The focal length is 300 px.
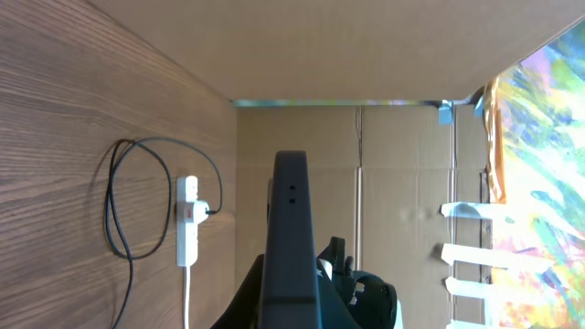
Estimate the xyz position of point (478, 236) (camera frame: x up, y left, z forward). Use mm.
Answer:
(-228, -593, 944)

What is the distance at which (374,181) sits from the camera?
1.001m

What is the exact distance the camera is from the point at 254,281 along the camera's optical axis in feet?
0.241

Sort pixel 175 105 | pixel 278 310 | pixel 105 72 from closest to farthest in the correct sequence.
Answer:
pixel 278 310 < pixel 105 72 < pixel 175 105

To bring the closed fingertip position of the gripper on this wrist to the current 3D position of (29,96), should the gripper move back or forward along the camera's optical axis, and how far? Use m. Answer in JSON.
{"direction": "forward", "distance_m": 0.249}

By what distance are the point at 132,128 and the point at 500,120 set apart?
104.5 cm

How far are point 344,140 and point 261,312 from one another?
98.0cm

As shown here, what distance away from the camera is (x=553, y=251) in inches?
35.88

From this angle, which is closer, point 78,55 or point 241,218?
point 78,55

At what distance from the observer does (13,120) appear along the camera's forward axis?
328 mm

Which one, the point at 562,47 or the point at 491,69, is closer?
the point at 491,69

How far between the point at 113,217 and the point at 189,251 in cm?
24.3

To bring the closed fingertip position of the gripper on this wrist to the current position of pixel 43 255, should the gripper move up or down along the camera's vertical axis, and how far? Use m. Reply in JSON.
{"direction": "down", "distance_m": 0.078}

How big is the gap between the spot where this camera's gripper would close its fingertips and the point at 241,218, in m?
1.002

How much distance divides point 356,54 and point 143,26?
0.397m

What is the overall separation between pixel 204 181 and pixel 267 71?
13.29 inches

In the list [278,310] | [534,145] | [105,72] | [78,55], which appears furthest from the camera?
[534,145]

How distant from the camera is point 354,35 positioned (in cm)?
52.6

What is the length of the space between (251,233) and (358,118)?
0.550 meters

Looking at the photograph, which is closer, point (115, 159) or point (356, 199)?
point (115, 159)

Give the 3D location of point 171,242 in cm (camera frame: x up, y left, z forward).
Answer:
(-17.1, 26.8, 65.1)

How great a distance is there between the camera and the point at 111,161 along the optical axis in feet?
1.552

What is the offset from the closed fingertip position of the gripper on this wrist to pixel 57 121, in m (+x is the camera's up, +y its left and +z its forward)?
(0.090, 0.303, 0.283)

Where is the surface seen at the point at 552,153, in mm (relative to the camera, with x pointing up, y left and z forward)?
(38, -816, 925)

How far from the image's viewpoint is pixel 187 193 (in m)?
0.672

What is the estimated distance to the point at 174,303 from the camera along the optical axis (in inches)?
26.02

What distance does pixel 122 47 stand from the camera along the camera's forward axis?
0.493 m
